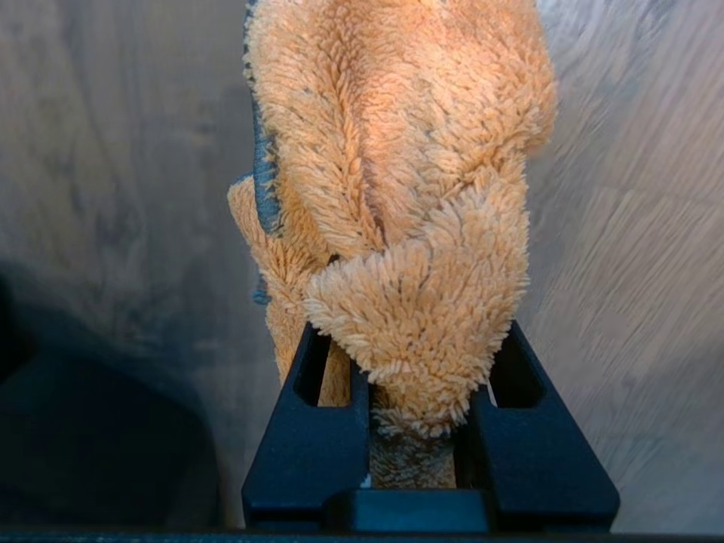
<question>Work out how far the spot at (705, 147) is from the camera's viewpoint. Answer in mm.</question>
<answer>358</answer>
<question>Work out how far the spot at (89, 449) is from the camera's viewpoint. Answer in mm.</question>
<answer>369</answer>
<question>Work out how far the spot at (560, 187) is from the camera's viewpoint. Answer in mm.</question>
<answer>370</answer>
<question>Work out how far the spot at (704, 62) is from the camera's viewpoint. Answer in mm.</question>
<answer>328</answer>
<question>Work out how far the spot at (105, 217) is from the camera's viewpoint. Answer in mm.</question>
<answer>392</answer>
<question>Work out how far the spot at (175, 359) is from the camera's viewpoint. Answer in mm.</question>
<answer>470</answer>
<question>Guess how far the spot at (570, 164) is from the lens. Answer in mm.</question>
<answer>361</answer>
<question>What's the straight distance from the spot at (705, 147) over to the spot at (175, 359) in mm?</question>
<answer>485</answer>
